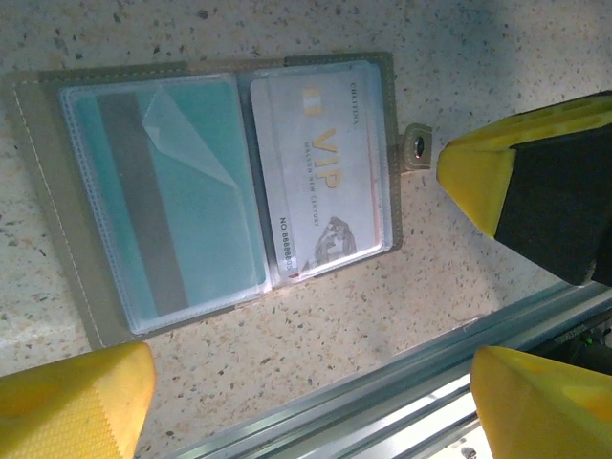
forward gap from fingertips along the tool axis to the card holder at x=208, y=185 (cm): 7
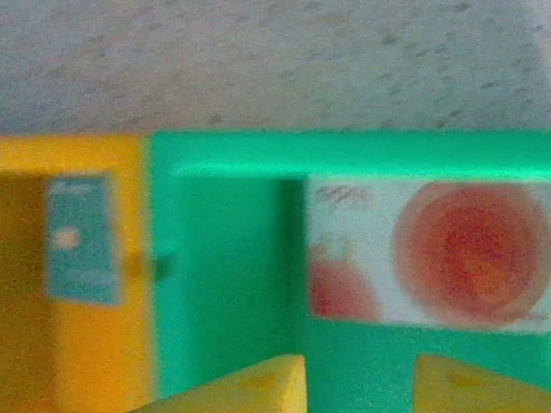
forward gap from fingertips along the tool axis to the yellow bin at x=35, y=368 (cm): 10
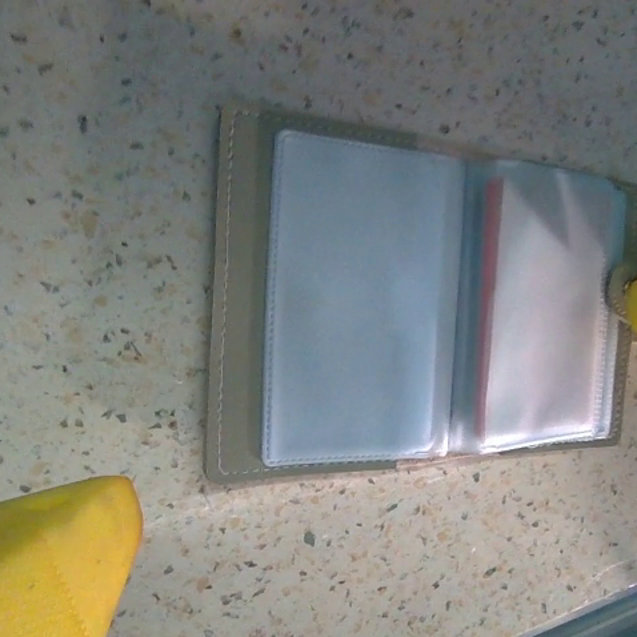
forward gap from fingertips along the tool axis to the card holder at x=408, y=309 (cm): 8
